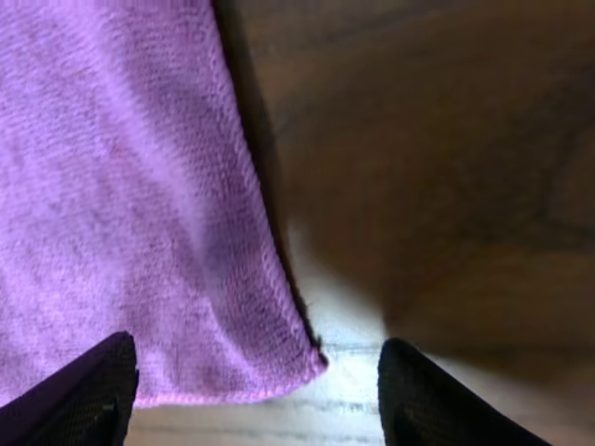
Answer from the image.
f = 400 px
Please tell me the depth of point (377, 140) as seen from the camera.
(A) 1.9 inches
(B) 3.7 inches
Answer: B
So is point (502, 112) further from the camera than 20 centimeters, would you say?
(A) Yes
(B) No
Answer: B
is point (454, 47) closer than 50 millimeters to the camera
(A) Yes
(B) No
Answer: B
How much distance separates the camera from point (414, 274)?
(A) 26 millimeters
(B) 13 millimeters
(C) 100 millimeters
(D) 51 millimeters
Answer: C
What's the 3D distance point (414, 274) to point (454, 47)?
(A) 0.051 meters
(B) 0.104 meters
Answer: A
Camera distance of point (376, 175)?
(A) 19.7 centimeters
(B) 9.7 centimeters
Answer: B
